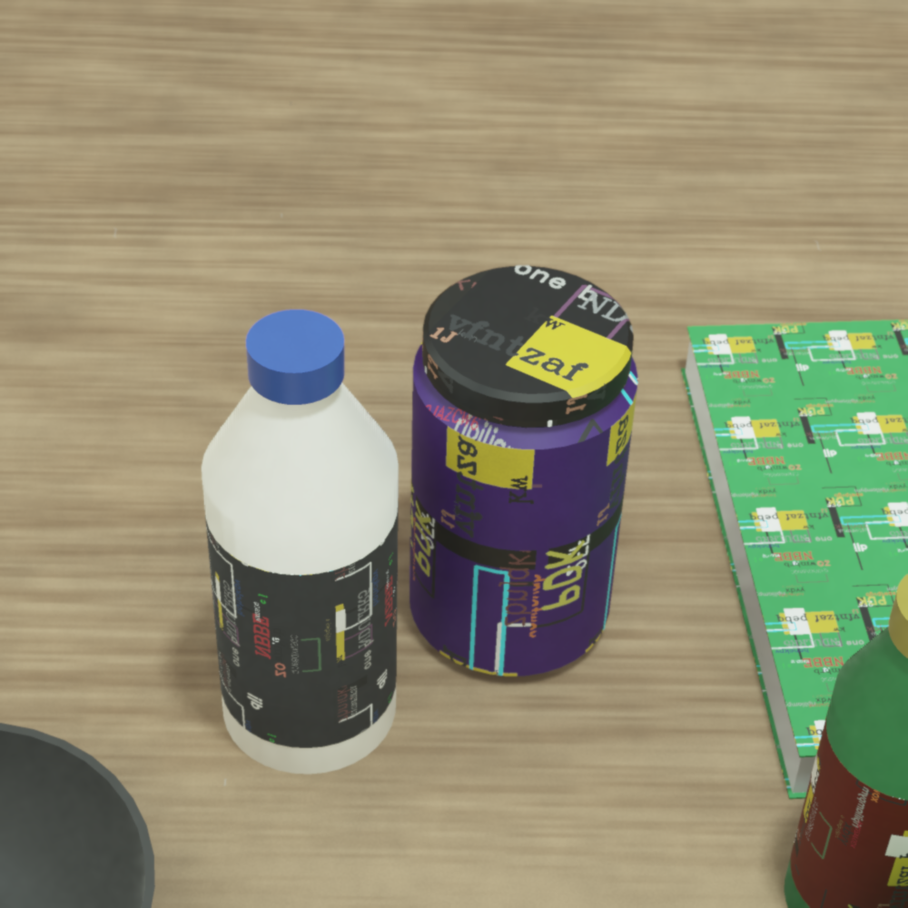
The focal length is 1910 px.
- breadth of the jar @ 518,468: 7 centimetres
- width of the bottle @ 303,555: 6 centimetres
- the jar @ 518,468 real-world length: 15 centimetres
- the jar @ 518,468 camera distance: 63 centimetres
